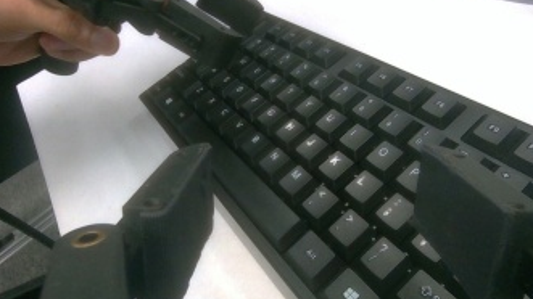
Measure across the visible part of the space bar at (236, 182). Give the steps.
Physical size ≈ 1.6 cm
Edges: (228, 191), (250, 170)
Size in pixels = √((250 - 228)² + (191 - 170)²) = 30 px
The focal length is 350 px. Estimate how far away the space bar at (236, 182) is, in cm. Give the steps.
Depth = focal length · physical size / size in pixels = 350 · 1.6 / 30 = 18.7 cm
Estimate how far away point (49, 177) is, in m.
0.272
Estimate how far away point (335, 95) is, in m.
0.204
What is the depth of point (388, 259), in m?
0.138
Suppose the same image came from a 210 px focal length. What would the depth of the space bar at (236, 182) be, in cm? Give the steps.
Depth = focal length · physical size / size in pixels = 210 · 1.6 / 30 = 11.2 cm
